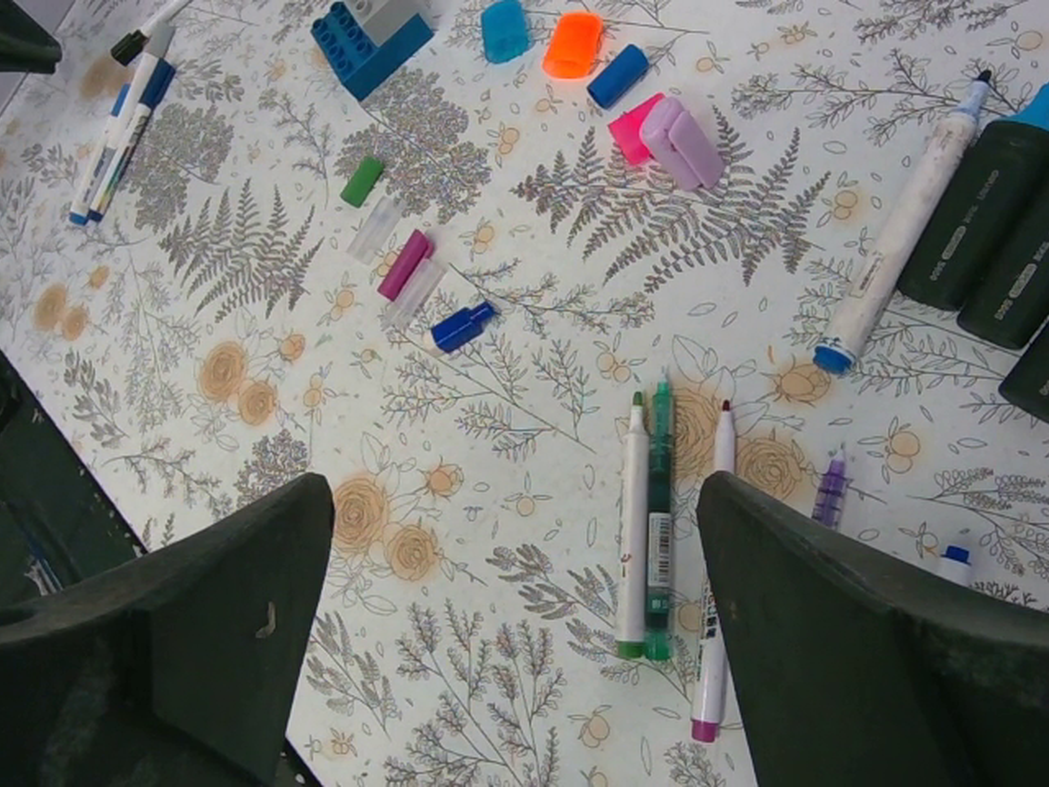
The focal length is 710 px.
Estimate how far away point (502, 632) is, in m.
0.320
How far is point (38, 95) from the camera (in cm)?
65.4
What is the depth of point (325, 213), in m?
0.442
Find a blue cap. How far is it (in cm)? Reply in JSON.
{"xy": [625, 72], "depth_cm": 35.9}
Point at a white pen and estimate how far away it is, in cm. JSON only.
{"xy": [861, 304], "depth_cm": 27.7}
